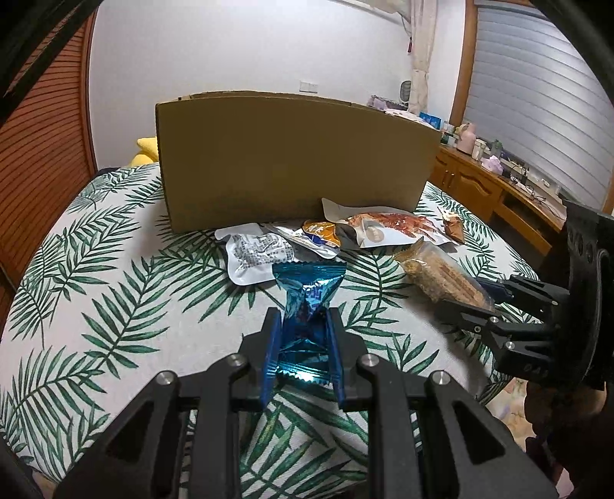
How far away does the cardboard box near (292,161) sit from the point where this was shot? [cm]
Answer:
20 centimeters.
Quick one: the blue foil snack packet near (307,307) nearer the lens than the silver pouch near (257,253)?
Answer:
Yes.
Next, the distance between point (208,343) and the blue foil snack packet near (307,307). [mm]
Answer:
66 millimeters.
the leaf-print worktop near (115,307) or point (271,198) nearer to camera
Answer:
The leaf-print worktop near (115,307).
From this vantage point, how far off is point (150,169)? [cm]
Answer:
33 centimeters.
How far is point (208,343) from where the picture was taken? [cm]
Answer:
13 centimeters.
